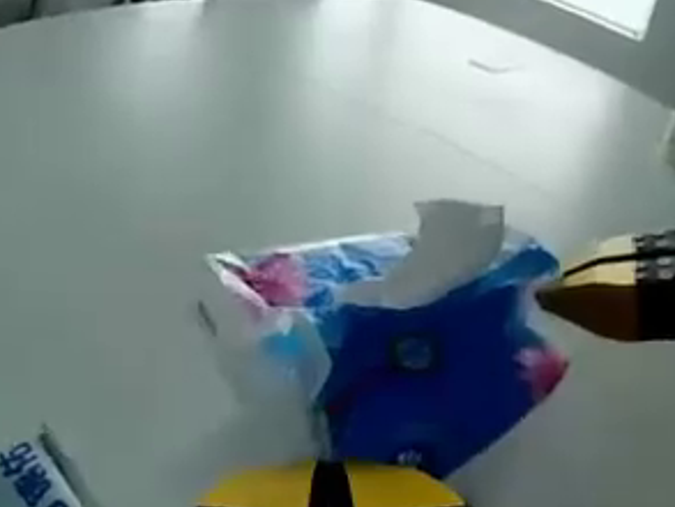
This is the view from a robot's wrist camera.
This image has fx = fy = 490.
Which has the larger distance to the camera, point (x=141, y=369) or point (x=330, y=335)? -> point (x=141, y=369)
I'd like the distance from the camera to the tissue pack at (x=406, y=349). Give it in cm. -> 12.9
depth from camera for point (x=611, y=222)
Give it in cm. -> 37.9
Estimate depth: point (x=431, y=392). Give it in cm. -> 12.9
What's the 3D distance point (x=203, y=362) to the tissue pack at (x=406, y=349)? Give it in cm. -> 12.9
